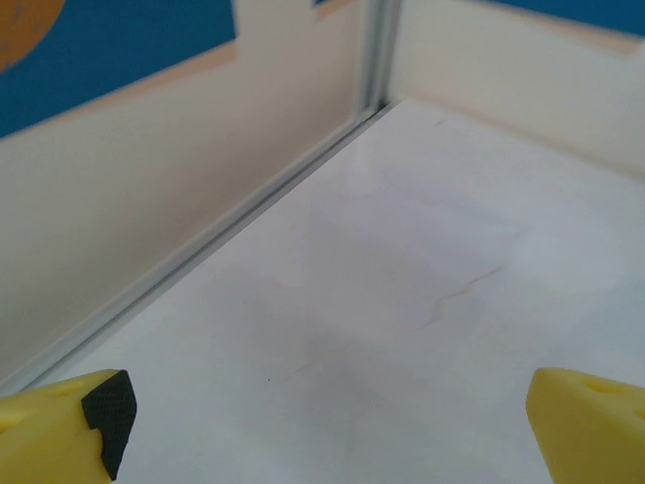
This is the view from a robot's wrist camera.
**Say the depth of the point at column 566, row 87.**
43 centimeters.

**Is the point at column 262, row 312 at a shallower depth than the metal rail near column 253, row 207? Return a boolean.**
True

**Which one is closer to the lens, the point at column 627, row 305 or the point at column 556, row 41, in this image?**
The point at column 627, row 305.

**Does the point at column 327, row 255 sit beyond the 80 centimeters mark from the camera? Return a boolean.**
False

